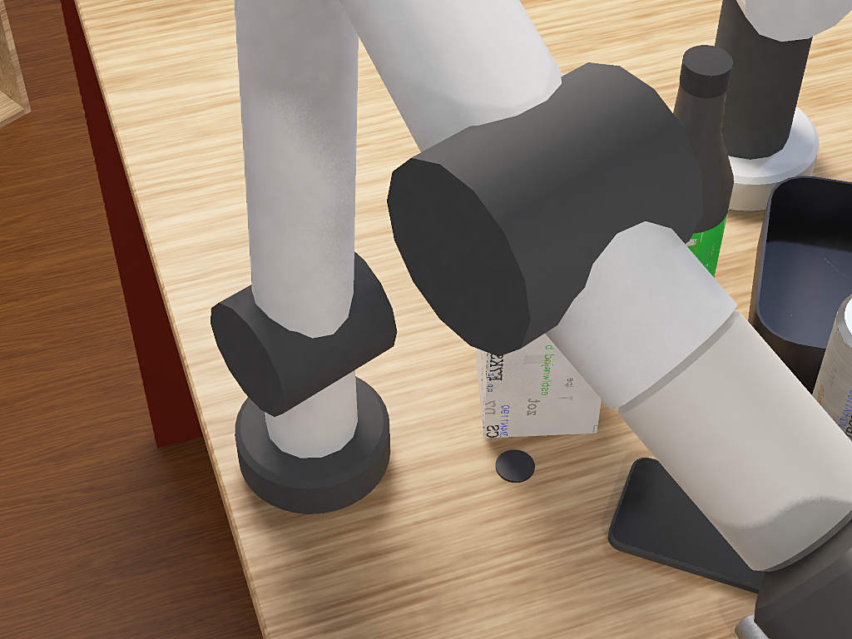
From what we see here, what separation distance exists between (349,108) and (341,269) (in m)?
0.117

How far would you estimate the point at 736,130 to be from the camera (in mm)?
1105

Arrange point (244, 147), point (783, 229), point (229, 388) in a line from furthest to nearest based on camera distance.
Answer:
1. point (783, 229)
2. point (229, 388)
3. point (244, 147)

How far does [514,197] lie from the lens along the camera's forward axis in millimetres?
479

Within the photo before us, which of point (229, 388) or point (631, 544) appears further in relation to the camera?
point (229, 388)

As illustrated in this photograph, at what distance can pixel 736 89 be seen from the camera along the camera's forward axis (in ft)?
3.546

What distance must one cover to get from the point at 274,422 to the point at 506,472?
0.517 feet

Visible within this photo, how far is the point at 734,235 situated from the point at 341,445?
0.370 meters

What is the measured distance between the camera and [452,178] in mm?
482

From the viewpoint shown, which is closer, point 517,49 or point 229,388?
point 517,49

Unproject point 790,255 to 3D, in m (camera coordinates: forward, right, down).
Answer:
(1.097, 0.271, -0.048)

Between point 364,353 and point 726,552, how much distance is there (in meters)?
0.258

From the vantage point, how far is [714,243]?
3.180 feet

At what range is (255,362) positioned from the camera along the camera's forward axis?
855 mm

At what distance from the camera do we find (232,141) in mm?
1188

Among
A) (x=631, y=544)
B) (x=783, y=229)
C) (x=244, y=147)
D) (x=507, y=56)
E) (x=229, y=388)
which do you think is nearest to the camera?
(x=507, y=56)

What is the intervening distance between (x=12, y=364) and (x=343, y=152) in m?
1.421

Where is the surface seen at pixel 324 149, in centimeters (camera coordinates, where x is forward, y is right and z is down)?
(73.3, -5.0, -8.5)

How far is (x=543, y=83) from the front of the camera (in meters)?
0.514

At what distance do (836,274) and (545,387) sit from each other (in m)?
0.273

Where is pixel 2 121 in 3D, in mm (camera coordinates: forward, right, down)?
(2392, -688, -320)

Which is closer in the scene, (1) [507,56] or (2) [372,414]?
(1) [507,56]

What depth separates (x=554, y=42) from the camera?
127.8cm
